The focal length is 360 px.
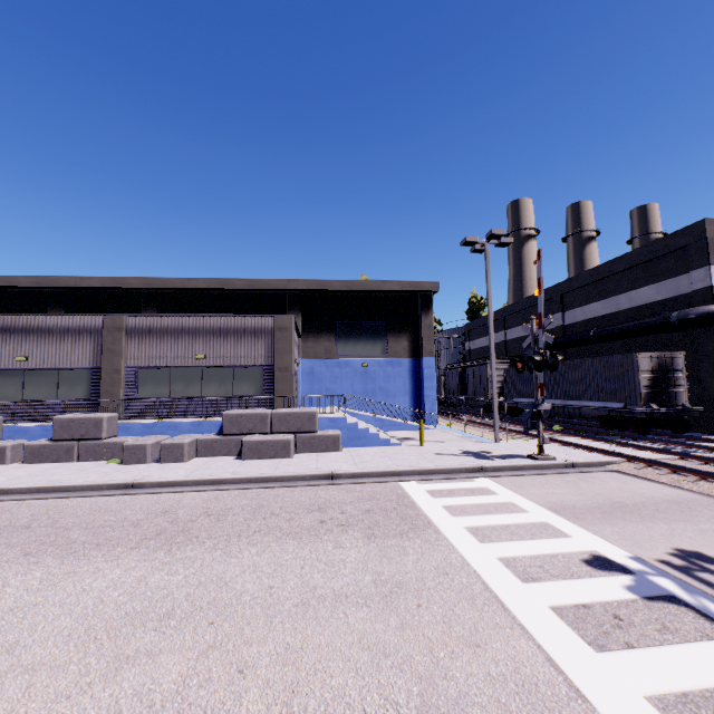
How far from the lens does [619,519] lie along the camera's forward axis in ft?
25.5

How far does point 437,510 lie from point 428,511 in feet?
0.77

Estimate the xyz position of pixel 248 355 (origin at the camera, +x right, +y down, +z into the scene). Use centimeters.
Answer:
(-544, -8, 1784)

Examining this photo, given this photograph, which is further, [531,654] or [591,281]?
[591,281]

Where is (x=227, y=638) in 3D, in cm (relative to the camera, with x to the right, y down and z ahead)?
(-155, 337, 427)

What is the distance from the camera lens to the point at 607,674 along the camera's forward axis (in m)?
3.63

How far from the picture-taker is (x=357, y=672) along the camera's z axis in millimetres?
3727

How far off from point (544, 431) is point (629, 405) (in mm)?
4370

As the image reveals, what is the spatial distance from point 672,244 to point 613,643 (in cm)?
2337

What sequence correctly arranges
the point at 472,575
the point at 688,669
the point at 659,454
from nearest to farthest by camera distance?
the point at 688,669, the point at 472,575, the point at 659,454

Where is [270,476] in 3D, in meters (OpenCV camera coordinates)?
(-2.71, 3.76, 11.20)

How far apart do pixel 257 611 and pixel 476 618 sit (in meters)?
2.87

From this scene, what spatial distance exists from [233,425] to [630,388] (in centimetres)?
1864

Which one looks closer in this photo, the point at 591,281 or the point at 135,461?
the point at 135,461

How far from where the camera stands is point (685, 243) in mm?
19031

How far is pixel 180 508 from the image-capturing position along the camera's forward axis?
29.9ft

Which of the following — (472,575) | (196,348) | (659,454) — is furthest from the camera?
(196,348)

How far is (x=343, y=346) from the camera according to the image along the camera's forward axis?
2689 centimetres

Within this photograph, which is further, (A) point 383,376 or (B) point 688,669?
(A) point 383,376

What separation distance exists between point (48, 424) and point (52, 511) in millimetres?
8528

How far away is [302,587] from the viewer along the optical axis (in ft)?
17.5

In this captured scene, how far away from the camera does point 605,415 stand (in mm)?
18828

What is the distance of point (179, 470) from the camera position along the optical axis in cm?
1230
